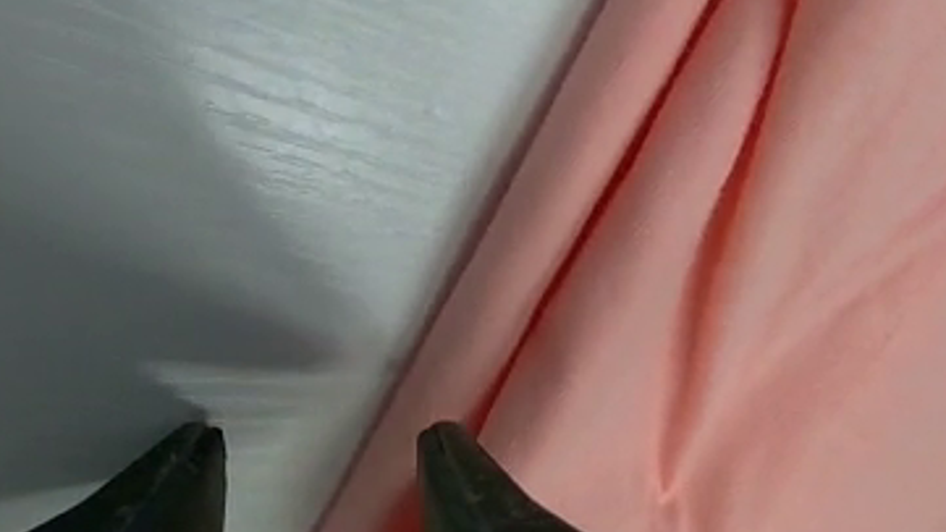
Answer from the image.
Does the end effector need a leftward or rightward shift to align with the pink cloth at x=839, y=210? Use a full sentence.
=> With respect to the fingers, the pink cloth at x=839, y=210 is located on the right.
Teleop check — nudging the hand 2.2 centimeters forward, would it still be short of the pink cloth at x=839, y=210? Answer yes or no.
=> Yes
